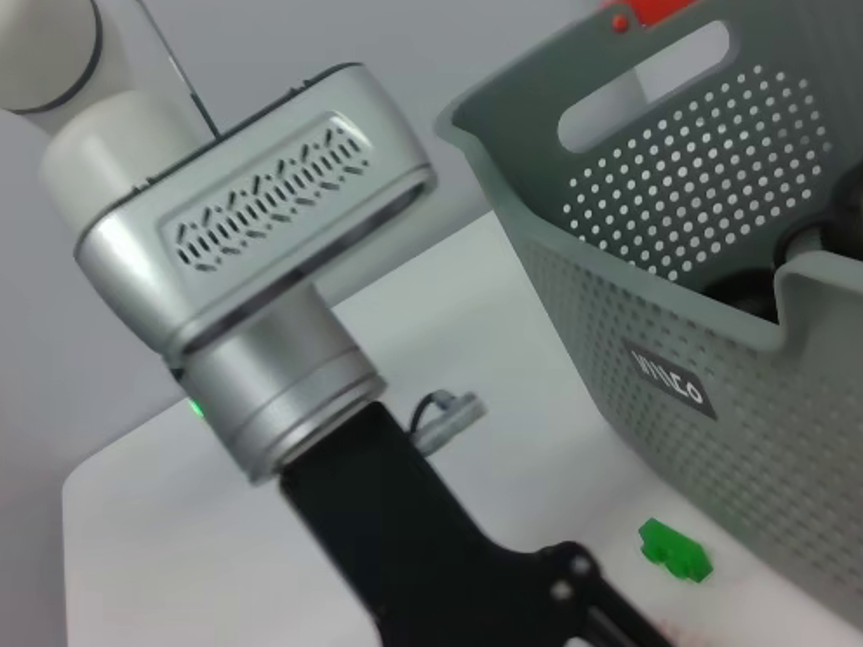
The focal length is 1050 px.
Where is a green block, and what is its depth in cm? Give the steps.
Position in the image: (667, 546)
Endpoints: (638, 531), (708, 573)
Size in pixels = √((708 − 638)² + (573 − 531)²) = 82 px
Physical size ≈ 3.4 cm
Distance = focal length × physical size / size in pixels = 1050 × 3.4 / 82 = 43.5 cm
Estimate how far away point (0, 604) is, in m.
0.858
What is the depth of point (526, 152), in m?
0.554
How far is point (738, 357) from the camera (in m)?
0.344
